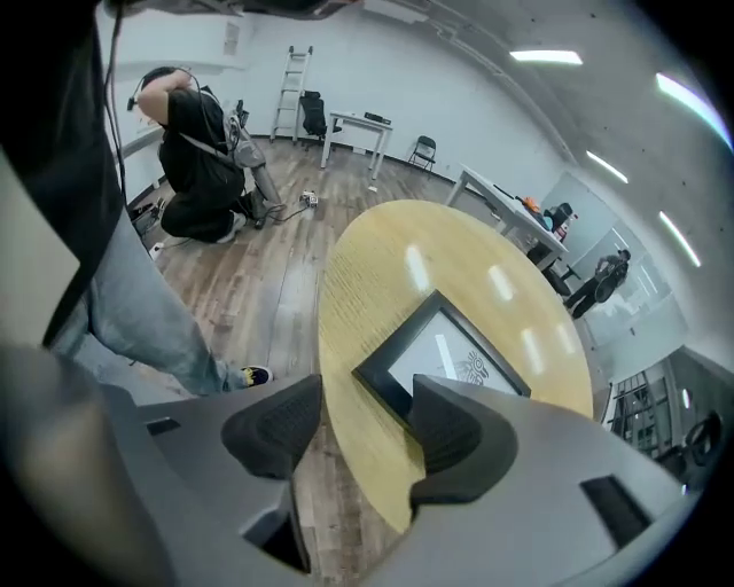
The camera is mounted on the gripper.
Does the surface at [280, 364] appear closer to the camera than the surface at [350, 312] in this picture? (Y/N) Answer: N
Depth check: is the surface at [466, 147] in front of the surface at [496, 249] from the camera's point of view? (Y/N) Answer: N
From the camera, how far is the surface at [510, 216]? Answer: Its depth is about 63.4 centimetres.
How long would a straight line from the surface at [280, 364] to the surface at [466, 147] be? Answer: About 513.4 centimetres apart.
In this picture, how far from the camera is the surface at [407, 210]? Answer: That's 28.4 centimetres.
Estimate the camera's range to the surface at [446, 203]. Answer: Its depth is about 111.1 centimetres.
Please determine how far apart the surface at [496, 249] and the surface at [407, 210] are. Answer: About 22.0 centimetres.
